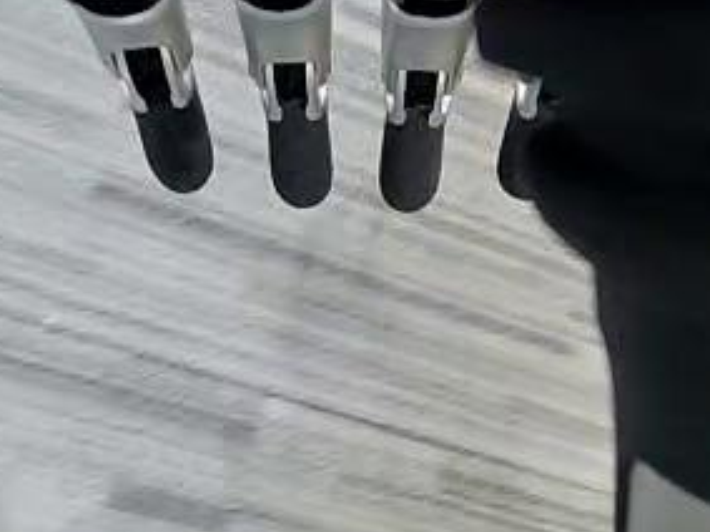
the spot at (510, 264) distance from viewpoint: 59.7 centimeters
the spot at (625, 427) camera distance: 7.3 centimeters
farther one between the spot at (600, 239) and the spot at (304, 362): the spot at (304, 362)
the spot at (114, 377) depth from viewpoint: 53.6 centimeters
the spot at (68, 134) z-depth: 55.5 centimeters
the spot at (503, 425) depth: 58.0 centimeters
